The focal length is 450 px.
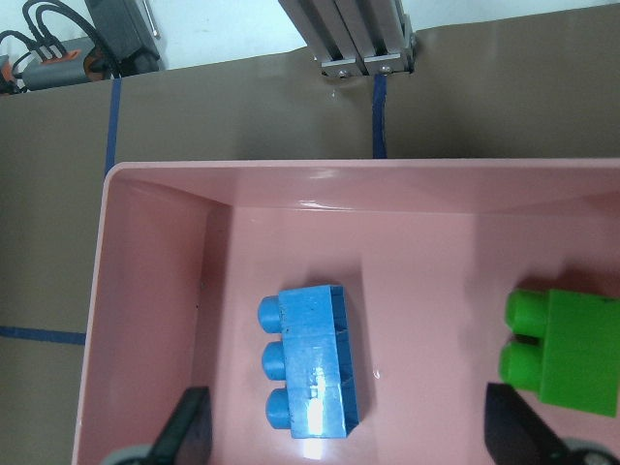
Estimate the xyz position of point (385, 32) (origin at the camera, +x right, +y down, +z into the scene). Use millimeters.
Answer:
(45, -123, 274)

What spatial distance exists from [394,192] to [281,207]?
0.104 m

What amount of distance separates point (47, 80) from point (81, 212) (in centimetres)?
17.3

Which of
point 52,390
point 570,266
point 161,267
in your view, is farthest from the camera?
point 52,390

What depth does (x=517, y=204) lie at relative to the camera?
26.7 centimetres

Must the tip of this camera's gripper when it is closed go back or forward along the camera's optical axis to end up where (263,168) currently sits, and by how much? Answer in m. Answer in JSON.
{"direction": "forward", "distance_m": 0.078}

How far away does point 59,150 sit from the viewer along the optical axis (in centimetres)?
42.7

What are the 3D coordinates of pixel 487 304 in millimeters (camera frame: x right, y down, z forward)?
(114, 46, 290)

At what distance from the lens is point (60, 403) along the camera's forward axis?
0.398 metres

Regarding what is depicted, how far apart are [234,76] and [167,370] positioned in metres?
0.238

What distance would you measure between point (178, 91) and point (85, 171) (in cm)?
11.7

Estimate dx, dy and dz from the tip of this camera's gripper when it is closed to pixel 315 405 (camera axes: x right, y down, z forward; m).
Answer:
(-0.010, 0.050, 0.123)

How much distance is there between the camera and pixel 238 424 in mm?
337

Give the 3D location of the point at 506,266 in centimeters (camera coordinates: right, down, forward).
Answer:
(12.5, 2.1, 28.9)

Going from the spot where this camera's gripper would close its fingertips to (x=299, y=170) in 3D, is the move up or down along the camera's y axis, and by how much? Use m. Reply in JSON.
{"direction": "up", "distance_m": 0.092}

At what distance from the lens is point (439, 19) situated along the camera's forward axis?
33.7cm

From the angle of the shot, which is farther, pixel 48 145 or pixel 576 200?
pixel 48 145

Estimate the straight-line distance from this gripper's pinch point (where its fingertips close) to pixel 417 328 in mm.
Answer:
154

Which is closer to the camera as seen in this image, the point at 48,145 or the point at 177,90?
the point at 177,90

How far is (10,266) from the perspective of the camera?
1.422 feet

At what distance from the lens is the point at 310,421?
0.930 feet

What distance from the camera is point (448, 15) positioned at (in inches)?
13.18

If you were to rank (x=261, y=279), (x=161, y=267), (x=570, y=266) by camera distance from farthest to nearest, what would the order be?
(x=261, y=279), (x=161, y=267), (x=570, y=266)

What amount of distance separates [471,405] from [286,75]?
0.899 ft

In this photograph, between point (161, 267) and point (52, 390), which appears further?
point (52, 390)

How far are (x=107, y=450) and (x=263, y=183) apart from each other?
0.194 m

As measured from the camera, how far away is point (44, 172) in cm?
43.0
